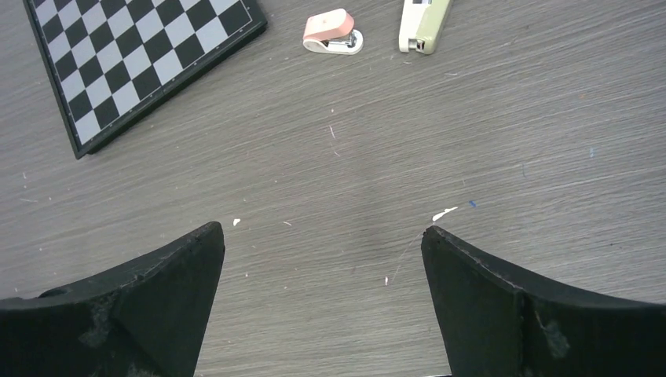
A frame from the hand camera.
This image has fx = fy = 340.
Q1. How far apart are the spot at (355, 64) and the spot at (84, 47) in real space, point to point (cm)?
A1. 38.8 centimetres

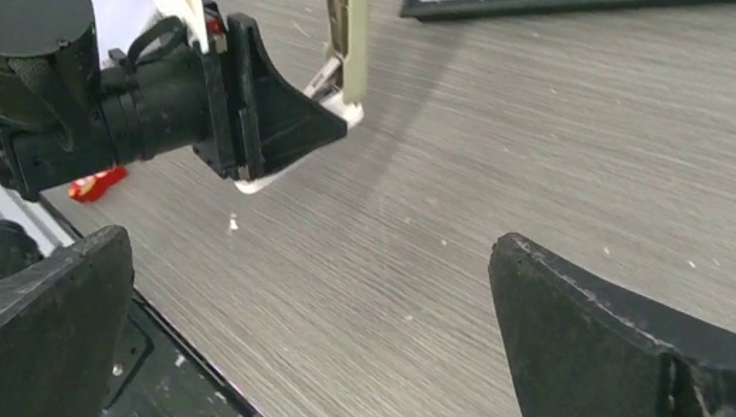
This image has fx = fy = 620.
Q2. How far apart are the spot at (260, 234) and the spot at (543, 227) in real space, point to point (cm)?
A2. 23.0 centimetres

